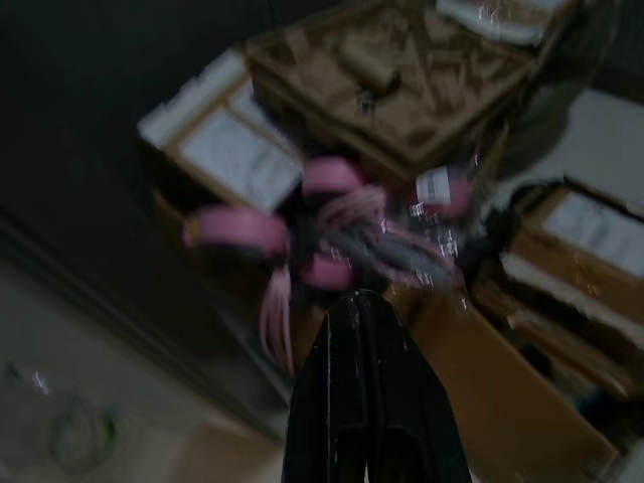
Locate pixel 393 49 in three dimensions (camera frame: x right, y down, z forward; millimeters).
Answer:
(112, -285, 608)

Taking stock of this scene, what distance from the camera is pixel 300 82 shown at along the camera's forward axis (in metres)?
0.535

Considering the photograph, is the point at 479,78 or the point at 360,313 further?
the point at 479,78

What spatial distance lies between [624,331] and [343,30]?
547 mm

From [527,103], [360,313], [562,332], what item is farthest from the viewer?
[527,103]

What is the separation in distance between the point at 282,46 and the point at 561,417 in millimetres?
580

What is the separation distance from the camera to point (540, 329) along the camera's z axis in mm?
466

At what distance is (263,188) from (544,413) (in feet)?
1.456

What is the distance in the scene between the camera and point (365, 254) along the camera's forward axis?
1.679 ft

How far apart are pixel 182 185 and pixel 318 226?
207mm

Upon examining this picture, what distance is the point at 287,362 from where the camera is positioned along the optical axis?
568 mm

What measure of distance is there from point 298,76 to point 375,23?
19.6 centimetres

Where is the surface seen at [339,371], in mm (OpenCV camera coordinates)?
(4, 26, 76)

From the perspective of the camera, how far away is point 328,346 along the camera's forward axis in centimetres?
8.4

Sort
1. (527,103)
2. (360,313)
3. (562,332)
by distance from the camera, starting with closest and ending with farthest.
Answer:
(360,313) → (562,332) → (527,103)

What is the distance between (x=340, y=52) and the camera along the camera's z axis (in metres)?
0.585

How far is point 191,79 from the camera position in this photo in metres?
0.631

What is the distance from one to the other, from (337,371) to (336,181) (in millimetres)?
449

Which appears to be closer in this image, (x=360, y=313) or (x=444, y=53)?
(x=360, y=313)

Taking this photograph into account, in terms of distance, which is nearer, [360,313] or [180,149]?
[360,313]

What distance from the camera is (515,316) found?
0.477 metres

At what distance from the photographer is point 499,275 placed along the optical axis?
490mm

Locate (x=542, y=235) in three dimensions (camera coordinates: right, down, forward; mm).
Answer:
(263, -2, 471)
